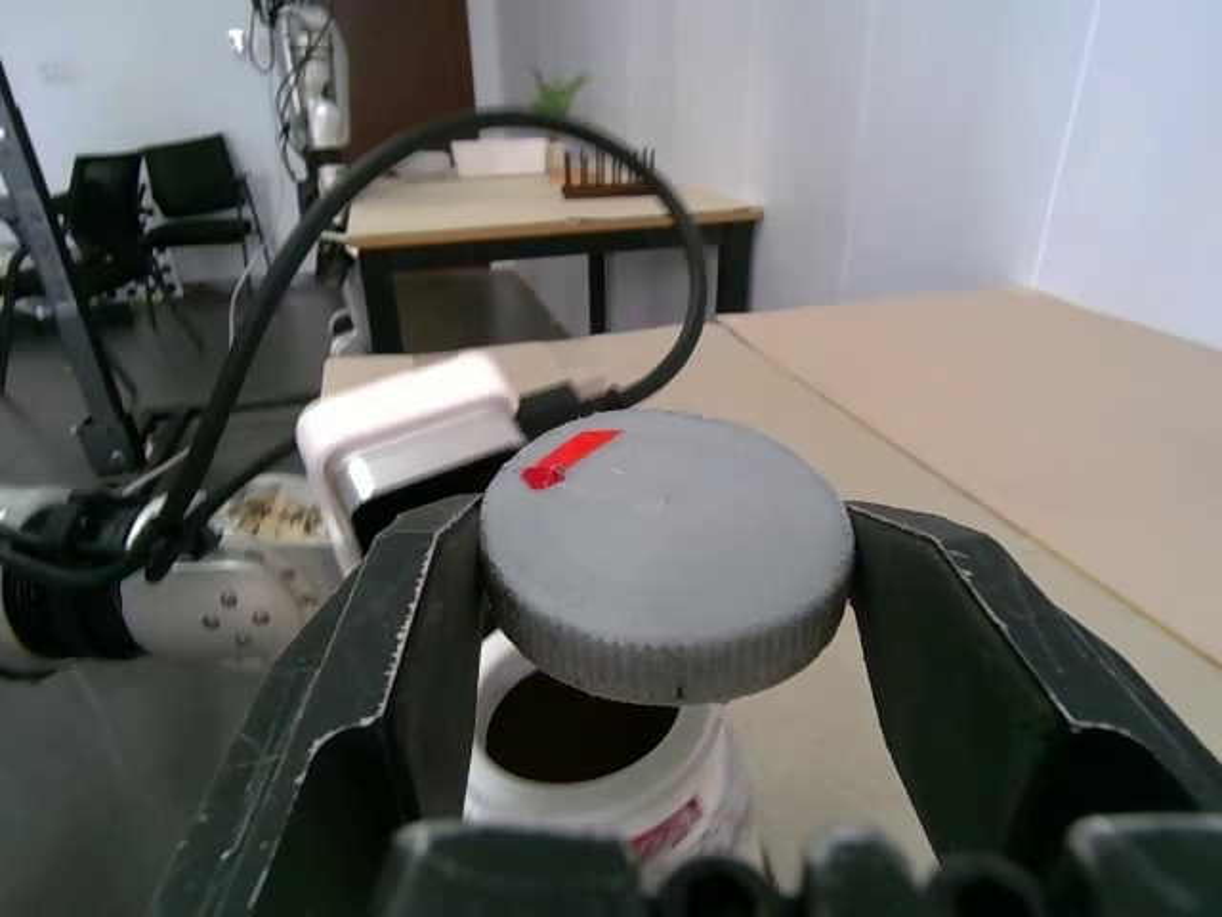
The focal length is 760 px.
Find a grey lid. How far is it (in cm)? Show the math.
Pixel: (673, 568)
Opposite edges: (482, 536), (846, 581)
Apparent size = √((846 - 482)² + (581 - 536)²) = 367 px
Real size ≈ 4.4 cm
Depth = focal length · real size / apparent size = 760 · 4.4 / 367 = 9.1 cm
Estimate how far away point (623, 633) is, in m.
0.080
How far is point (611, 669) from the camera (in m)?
0.081
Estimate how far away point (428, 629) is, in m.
0.073
